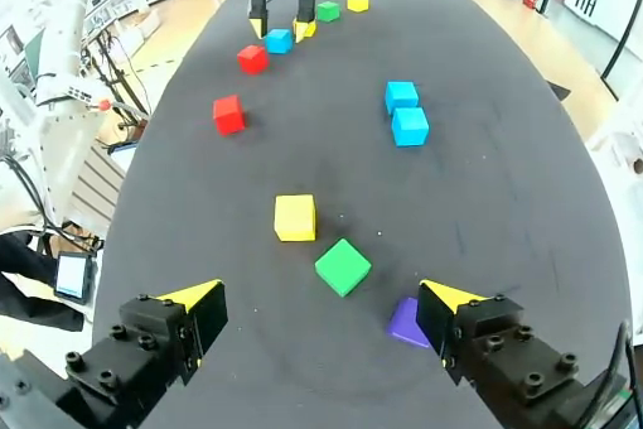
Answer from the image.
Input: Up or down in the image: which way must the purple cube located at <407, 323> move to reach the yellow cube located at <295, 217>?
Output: up
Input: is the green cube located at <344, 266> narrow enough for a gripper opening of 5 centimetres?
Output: Yes
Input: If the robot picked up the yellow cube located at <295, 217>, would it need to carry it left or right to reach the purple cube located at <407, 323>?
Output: right
